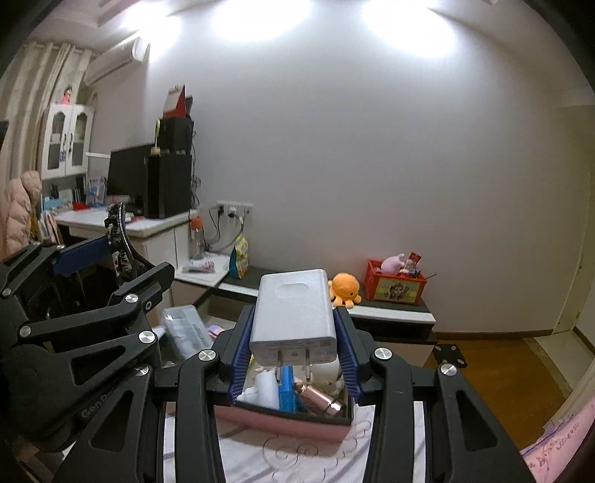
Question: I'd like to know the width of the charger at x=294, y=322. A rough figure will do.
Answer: 4 cm

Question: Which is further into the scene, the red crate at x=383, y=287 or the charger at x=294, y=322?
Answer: the red crate

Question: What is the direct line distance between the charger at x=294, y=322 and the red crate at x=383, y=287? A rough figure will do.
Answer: 117 cm

